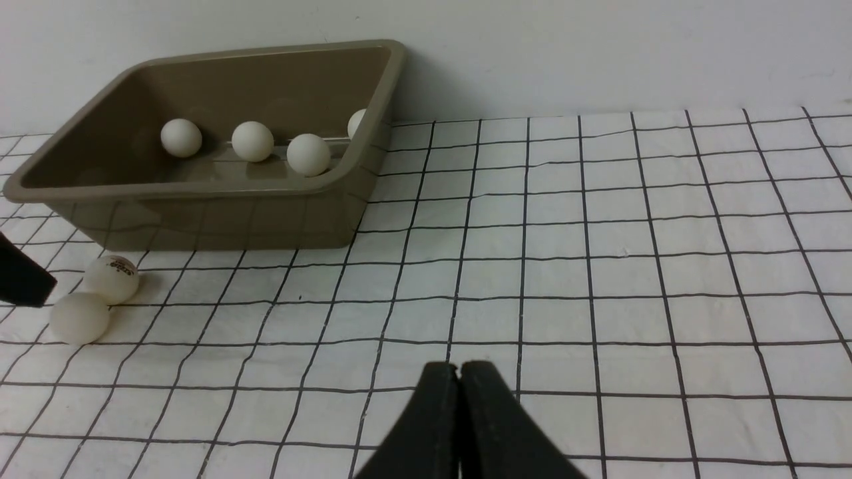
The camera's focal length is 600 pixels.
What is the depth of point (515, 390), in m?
0.376
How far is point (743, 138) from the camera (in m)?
0.523
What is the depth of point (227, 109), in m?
0.631
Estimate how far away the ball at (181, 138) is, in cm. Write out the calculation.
Actual span ≈ 3.9 cm
Edge pixels: (181, 118), (181, 157)
Apparent span = 157 − 118 = 39 px
Distance from the camera = focal length × actual span ÷ apparent span = 600 × 3.9 ÷ 39 = 60.0 cm
